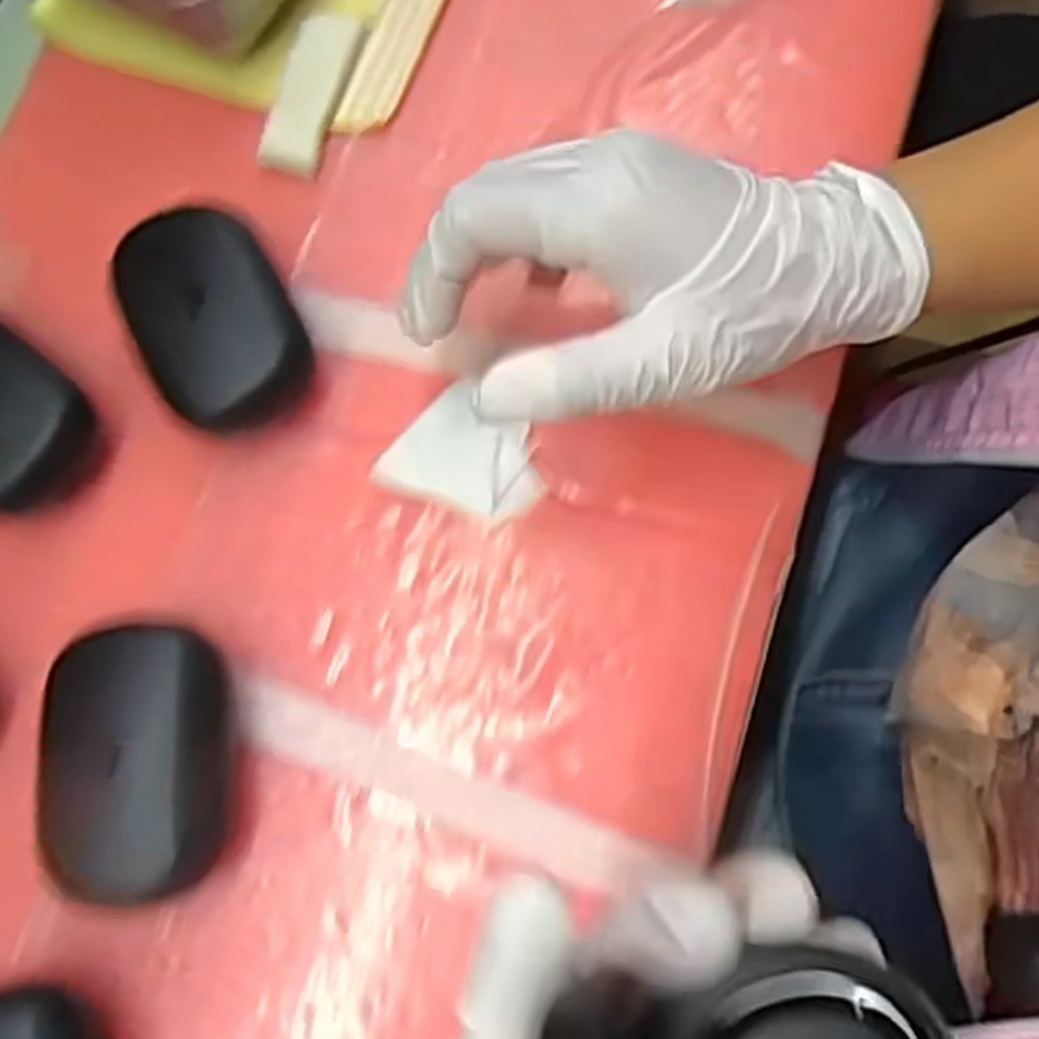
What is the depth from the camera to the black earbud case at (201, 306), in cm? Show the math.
Edge pixels: (159, 212), (263, 423)
True size across the line of sight ≈ 8.3 cm
Size in pixels = √((263 - 159)² + (423 - 212)²) = 235 px
Focal length ≈ 950 px
Distance = focal length × true size / size in pixels = 950 × 8.3 / 235 = 33.6 cm
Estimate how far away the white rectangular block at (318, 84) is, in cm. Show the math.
Edge pixels: (340, 13), (282, 171)
True size across the line of sight ≈ 6.7 cm
Size in pixels = √((340 - 282)² + (171 - 13)²) = 168 px
Distance = focal length × true size / size in pixels = 950 × 6.7 / 168 = 37.9 cm
